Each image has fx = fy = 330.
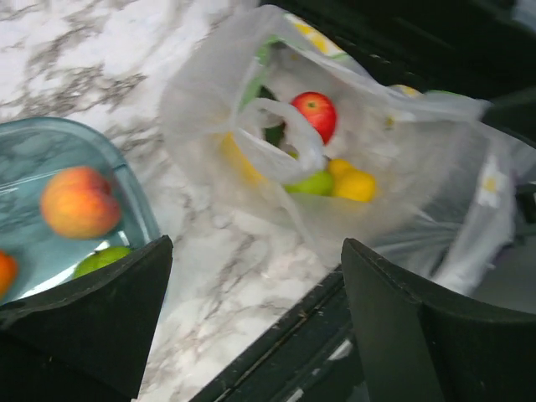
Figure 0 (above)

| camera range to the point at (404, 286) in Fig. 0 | 89mm. |
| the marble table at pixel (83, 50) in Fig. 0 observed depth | 425mm. |
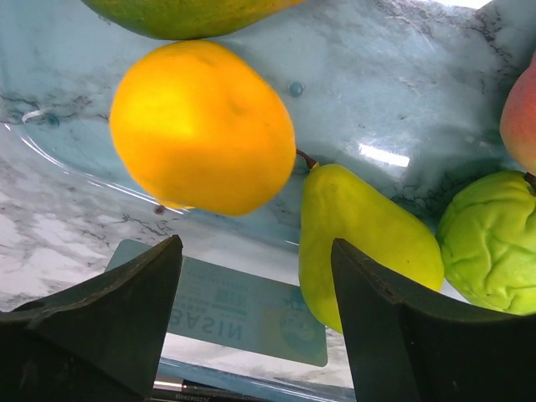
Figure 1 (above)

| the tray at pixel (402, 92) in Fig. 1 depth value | 164mm. |
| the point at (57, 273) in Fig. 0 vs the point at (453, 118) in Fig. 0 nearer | The point at (453, 118) in Fig. 0. |
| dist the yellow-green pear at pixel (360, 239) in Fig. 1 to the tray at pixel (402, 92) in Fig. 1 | 78mm. |
